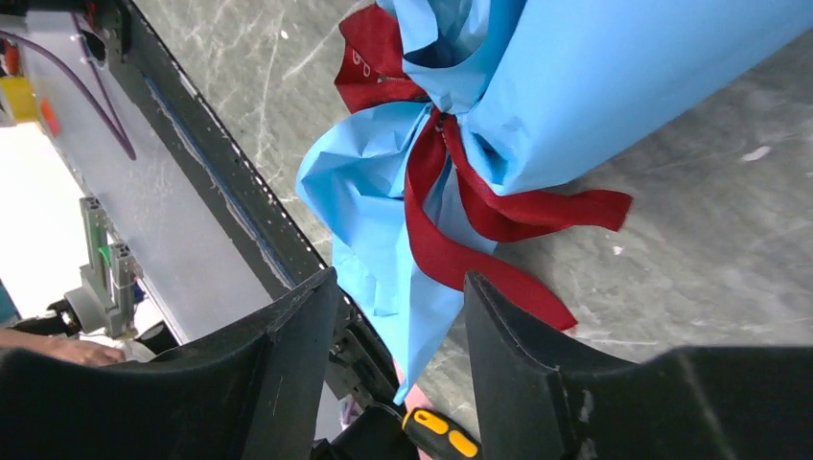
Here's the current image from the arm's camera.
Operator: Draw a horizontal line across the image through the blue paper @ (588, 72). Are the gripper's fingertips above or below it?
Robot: below
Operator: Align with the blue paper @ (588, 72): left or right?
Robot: right
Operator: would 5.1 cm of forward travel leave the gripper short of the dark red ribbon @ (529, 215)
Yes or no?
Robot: no
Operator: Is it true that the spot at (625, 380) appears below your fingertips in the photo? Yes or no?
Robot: yes
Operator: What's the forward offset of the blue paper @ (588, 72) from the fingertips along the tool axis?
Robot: around 0.6 cm
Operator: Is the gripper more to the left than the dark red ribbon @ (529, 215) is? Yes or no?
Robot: yes
